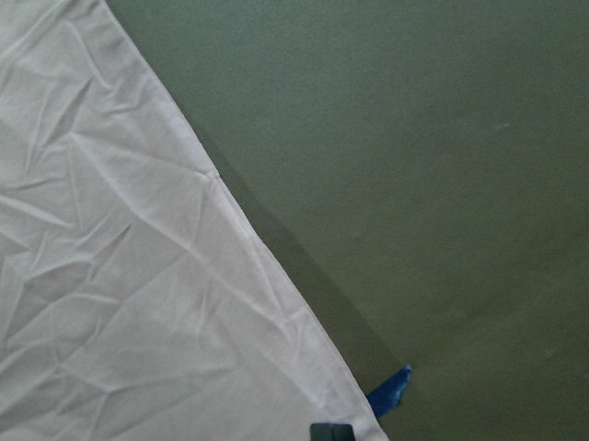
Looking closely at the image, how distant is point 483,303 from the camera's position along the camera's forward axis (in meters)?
0.170

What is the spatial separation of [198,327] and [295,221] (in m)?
0.064

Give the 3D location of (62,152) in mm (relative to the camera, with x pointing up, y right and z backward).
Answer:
(33, -114, -207)

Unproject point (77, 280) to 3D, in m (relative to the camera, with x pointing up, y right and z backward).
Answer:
(-0.029, -0.103, -0.201)

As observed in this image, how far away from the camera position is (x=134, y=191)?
0.199m

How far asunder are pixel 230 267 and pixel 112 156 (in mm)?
79

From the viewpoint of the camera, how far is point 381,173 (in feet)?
0.594

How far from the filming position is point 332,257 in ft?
0.597

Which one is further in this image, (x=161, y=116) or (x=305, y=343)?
(x=161, y=116)

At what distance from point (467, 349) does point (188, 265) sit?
12.3 centimetres

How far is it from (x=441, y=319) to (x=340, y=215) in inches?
2.32

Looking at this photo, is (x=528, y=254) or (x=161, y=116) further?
(x=161, y=116)

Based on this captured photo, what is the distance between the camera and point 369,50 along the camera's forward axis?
0.609 feet

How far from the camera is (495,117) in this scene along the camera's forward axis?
0.174 m

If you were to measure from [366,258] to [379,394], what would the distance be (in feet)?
0.182

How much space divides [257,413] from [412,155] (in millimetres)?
128

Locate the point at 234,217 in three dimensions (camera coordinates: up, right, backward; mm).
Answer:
(1, -27, -190)

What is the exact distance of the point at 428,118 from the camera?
17.9 centimetres

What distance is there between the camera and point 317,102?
0.188 meters

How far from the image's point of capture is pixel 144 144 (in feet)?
0.657

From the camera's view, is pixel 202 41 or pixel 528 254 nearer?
pixel 528 254
